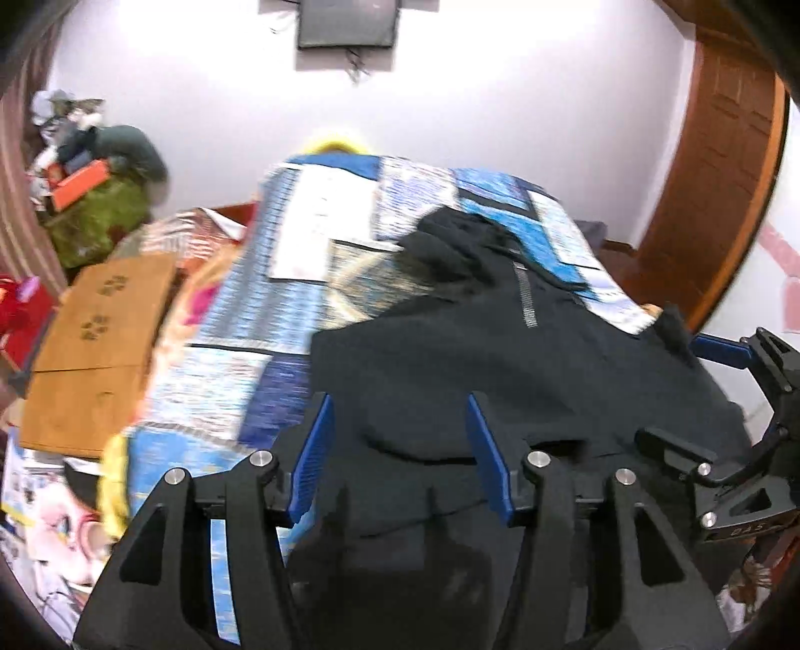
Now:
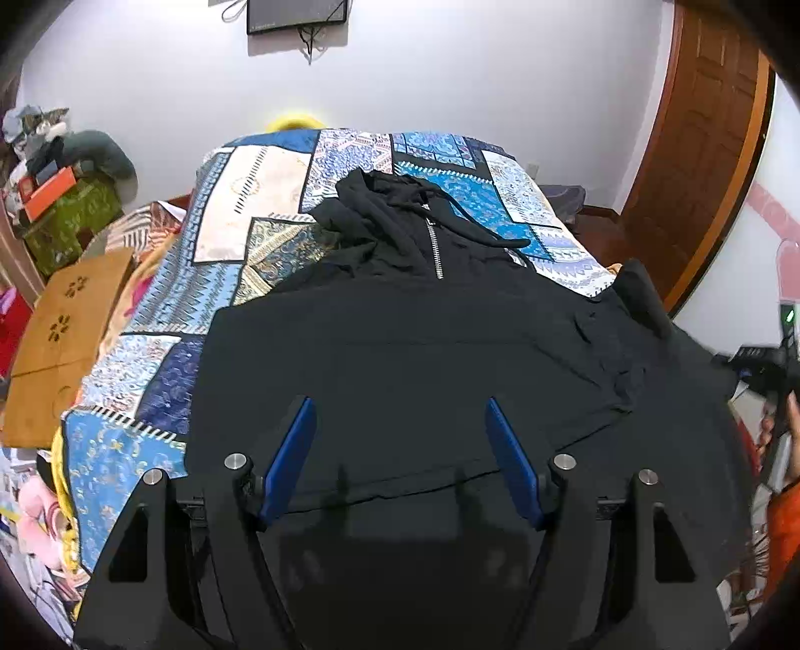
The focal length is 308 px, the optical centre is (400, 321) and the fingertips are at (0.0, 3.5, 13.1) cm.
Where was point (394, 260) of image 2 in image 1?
[494, 299]
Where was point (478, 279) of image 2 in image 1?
[555, 318]
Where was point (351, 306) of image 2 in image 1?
[463, 338]
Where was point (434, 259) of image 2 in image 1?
[527, 300]
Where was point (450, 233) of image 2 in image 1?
[535, 276]
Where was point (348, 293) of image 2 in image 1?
[457, 326]
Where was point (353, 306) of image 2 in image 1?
[464, 338]
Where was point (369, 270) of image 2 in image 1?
[473, 306]
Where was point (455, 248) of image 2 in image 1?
[538, 290]
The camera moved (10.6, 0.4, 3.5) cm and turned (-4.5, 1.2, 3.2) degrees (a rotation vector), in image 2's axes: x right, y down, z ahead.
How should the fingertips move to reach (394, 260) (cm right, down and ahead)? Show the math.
In image 1: (494, 299)
Lens distortion: small
Corrected for the turn = (494, 299) rotated by (4.5, -1.2, -3.2) degrees = (486, 270)
Parallax in x = 486 − 394 = 92 px
Pixels from centre = 486 − 400 = 86 px
Depth = (focal length × move right − pixels from centre × move ahead) ÷ parallax = (308 × 10.6 − 86 × 3.5) ÷ 92 = (3264.8 − 301) ÷ 92 = 2963.8 ÷ 92 = 32.2 cm
Right of the camera = (x − centre x) × depth ÷ focal length = (394 − 400) × 32.2 ÷ 308 = -0.6 cm
Down from the camera = (y − centre y) × depth ÷ focal length = (260 − 321) × 32.2 ÷ 308 = -6.4 cm
Offset = (right, down, depth) − fingertips = (-0.6, -6.4, 32.2) − (0.0, 3.5, 13.1) = (-0.6, -9.9, 19.1) cm
Between the fingers? no
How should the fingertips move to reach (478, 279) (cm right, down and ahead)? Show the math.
In image 1: (555, 318)
Lens distortion: too large to triangulate
Depth by eye ≈ 32.8 cm
Right of the camera ≈ 8.5 cm
Down from the camera ≈ -4.7 cm
Offset = (right, down, depth) − fingertips = (8.5, -4.7, 32.8) − (0.0, 3.5, 13.1) = (8.5, -8.2, 19.7) cm
Between the fingers? no
